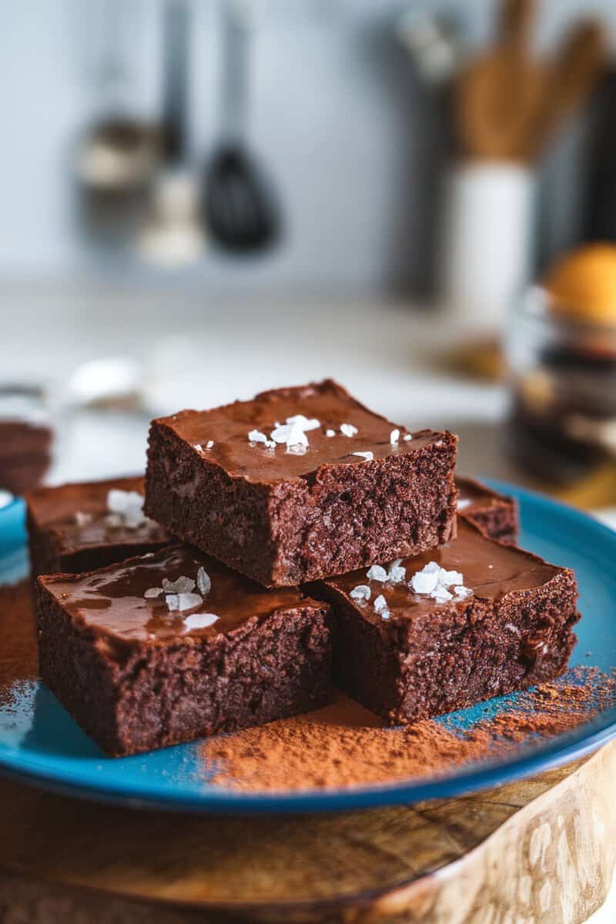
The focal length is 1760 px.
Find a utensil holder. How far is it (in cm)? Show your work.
Pixel: (485, 240)
Endpoints: (476, 329), (494, 162)
Apparent size = √((494 - 476)² + (329 - 162)²) = 168 px
Physical size ≈ 15.5 cm
Distance = focal length × physical size / apparent size = 1760 × 15.5 / 168 = 162.4 cm
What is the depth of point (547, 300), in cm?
117.0
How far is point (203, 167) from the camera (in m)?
1.667
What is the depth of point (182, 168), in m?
1.645
